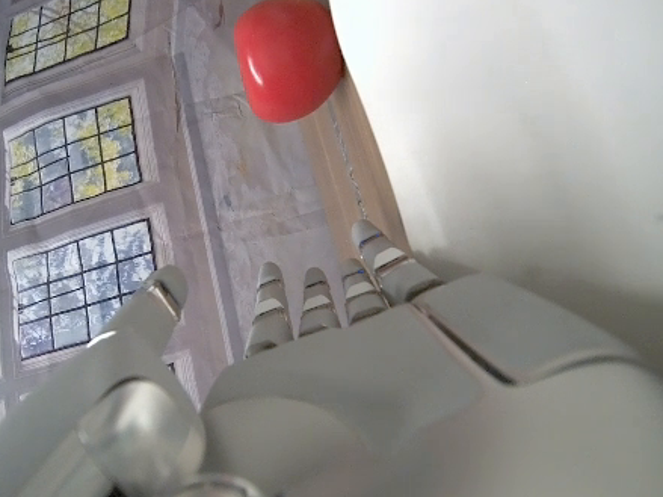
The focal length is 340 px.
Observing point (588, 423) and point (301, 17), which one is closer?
point (588, 423)

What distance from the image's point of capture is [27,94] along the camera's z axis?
0.555m

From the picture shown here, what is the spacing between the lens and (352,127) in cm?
26.4

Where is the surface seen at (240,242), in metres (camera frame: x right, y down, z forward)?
(-0.151, -0.009, 0.533)

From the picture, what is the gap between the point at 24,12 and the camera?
23.43 inches

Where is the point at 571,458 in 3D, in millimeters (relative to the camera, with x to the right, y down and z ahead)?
(32, 26, 53)

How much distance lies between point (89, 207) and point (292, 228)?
35.6 centimetres

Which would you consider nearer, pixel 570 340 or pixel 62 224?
pixel 570 340

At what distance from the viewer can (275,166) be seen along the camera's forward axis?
565 mm

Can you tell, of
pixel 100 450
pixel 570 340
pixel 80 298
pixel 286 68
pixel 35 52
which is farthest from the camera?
pixel 35 52

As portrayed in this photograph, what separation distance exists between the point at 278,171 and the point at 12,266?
499 mm

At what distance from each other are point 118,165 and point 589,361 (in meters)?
0.646

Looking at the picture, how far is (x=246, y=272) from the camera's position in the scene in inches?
20.70

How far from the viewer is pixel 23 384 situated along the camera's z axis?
474 millimetres

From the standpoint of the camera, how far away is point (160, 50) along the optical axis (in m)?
0.577

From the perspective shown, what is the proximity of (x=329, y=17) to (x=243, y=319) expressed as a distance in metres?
0.399

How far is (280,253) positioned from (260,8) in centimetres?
35.8

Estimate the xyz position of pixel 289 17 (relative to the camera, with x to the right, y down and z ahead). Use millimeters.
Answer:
(-29, -137, 216)

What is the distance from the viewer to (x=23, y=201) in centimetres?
52.1

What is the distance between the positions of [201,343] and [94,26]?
23.84 inches

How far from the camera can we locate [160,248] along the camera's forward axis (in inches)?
20.26

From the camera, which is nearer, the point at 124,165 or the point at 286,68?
the point at 286,68

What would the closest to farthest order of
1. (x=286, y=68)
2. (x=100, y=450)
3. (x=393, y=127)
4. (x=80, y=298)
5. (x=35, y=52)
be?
(x=100, y=450) → (x=393, y=127) → (x=286, y=68) → (x=80, y=298) → (x=35, y=52)
